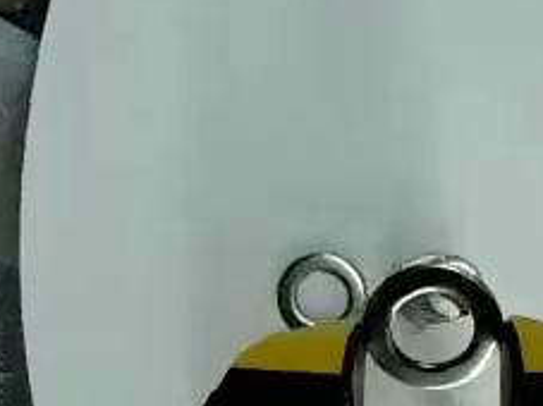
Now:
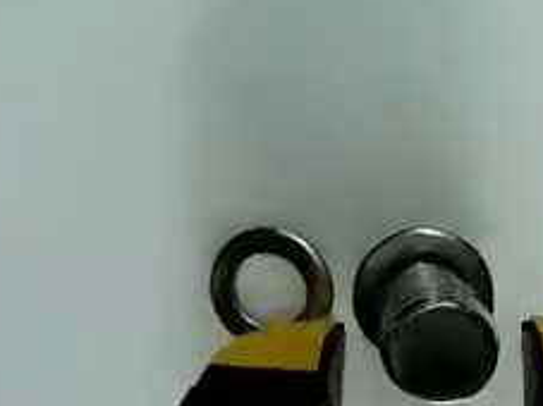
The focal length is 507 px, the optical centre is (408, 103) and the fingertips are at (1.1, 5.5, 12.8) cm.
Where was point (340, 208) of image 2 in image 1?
[370, 238]
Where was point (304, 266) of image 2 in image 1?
[347, 281]
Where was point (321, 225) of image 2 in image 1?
[357, 251]
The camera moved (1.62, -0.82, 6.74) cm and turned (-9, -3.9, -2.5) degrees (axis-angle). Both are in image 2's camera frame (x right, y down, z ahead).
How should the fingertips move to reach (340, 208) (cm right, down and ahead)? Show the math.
In image 1: (370, 238)
Lens distortion: small
Without the rotation = (370, 238) rotated by (9, 3.9, 2.5) degrees = (401, 154)
Shift in x = 401 - 340 = 61 px
Pixels from centre = 401 - 408 = -7 px
Depth = (focal length * move right - pixels from centre * move ahead) / shift = (507 * 1.62 - (-7) * 6.74) / 61 = (821.34 - (-47.18)) / 61 = 868.52 / 61 = 14.2 cm
Right of the camera = (x - centre x) * depth / focal length = (340 - 408) * 14.2 / 507 = -1.9 cm
Down from the camera = (y - centre y) * depth / focal length = (208 - 103) * 14.2 / 507 = 2.9 cm
Offset = (right, down, depth) - fingertips = (-1.9, 2.9, 14.2) - (1.1, 5.5, 12.8) = (-3.0, -2.6, 1.4) cm
Between the fingers? no
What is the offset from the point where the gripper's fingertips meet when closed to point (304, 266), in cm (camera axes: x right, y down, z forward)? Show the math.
In image 1: (347, 281)
Lens distortion: small
Without the rotation = (347, 281) rotated by (9, 3.9, 2.5) degrees = (378, 193)
Shift in x = 378 - 304 = 74 px
Pixels from centre = 378 - 408 = -30 px
Depth = (focal length * move right - pixels from centre * move ahead) / shift = (507 * 1.62 - (-30) * 6.74) / 74 = (821.34 - (-202.2)) / 74 = 1023.54 / 74 = 13.8 cm
Right of the camera ≈ -3.0 cm
Down from the camera ≈ 4.7 cm
Offset = (right, down, depth) - fingertips = (-3.0, 4.7, 13.8) - (1.1, 5.5, 12.8) = (-4.1, -0.8, 1.0) cm
Between the fingers? maybe
